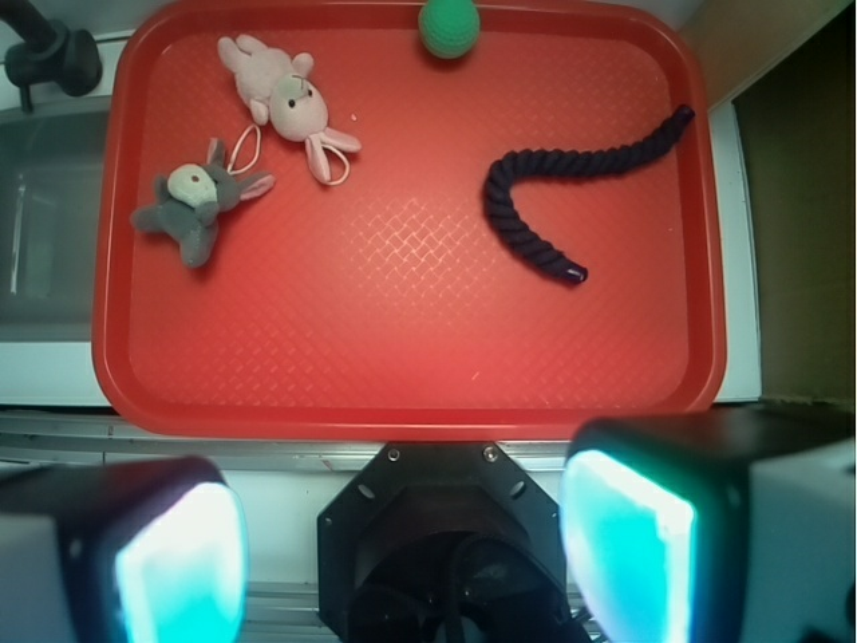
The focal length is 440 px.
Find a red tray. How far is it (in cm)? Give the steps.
Location: (402, 374)
Opposite edges: (101, 219), (715, 219)
Apparent span = 715 − 101 = 614 px
True span ≈ 39.7 cm
Distance = focal length × true span / apparent span = 440 × 39.7 / 614 = 28.4 cm
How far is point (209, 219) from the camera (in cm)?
25.4
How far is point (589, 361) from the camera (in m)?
0.284
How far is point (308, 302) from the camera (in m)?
0.283
